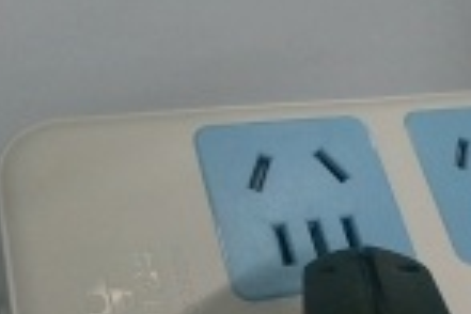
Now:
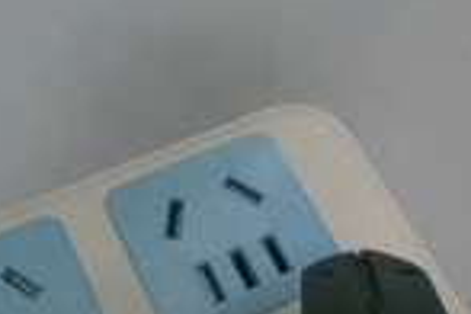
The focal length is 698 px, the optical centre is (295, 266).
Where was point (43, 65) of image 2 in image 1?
out of view
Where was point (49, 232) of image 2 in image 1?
out of view
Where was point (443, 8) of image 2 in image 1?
out of view
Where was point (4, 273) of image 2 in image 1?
out of view
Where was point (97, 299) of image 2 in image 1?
out of view
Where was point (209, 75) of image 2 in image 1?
out of view
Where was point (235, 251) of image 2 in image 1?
out of view
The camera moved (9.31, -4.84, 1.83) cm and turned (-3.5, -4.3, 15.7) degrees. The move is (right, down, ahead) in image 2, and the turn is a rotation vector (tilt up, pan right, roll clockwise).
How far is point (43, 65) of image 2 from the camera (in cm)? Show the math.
Match in image 1: out of view, so can't triangulate
Estimated depth: about 17.5 cm
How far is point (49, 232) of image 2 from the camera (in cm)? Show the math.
Match in image 1: out of view, so can't triangulate
Estimated depth: about 12.2 cm
